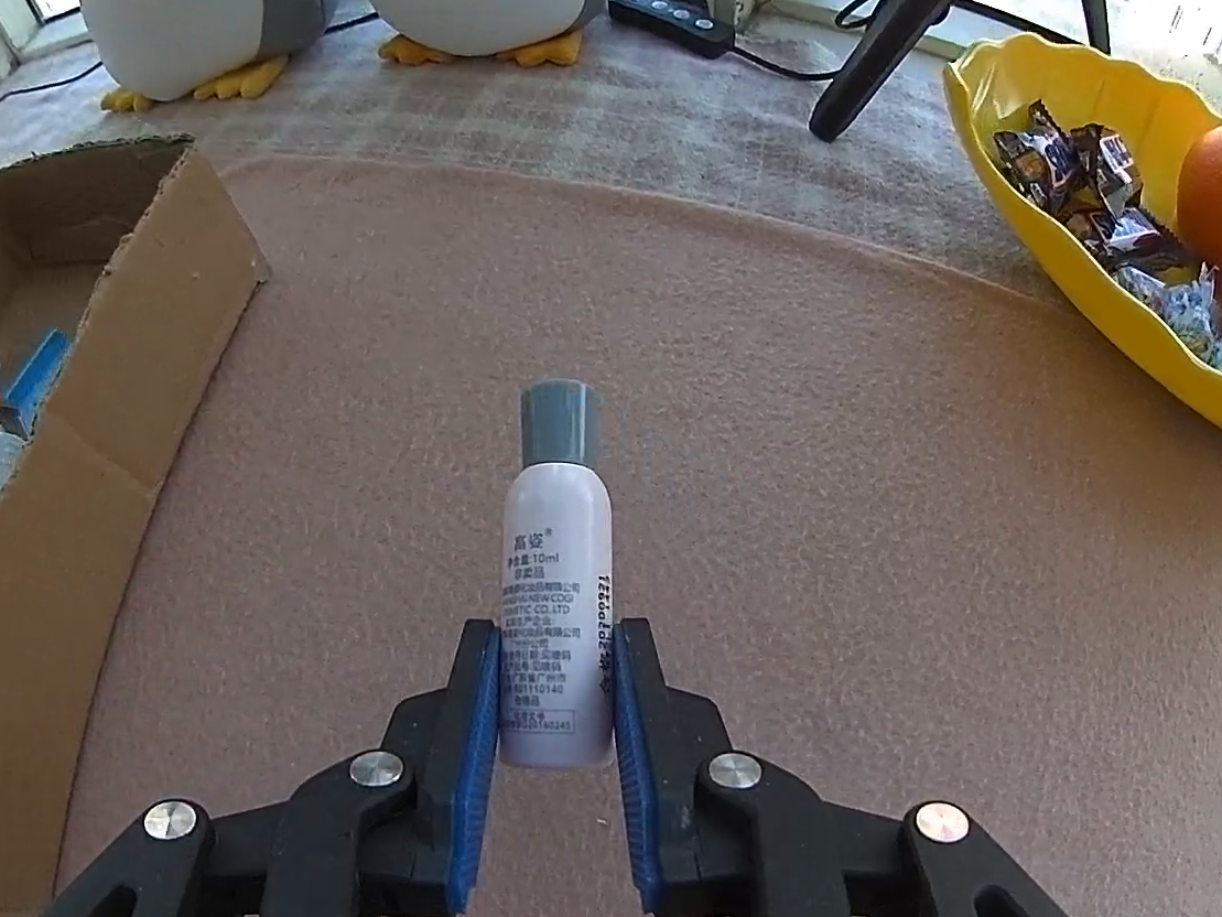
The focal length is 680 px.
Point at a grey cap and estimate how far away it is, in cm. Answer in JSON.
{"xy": [560, 411], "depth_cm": 12.8}
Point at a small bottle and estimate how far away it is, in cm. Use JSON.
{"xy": [560, 511], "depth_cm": 11.6}
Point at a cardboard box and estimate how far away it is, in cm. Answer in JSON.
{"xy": [131, 247], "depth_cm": 15.7}
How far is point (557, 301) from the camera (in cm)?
21.3
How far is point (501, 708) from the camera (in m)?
0.10
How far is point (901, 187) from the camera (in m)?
0.23
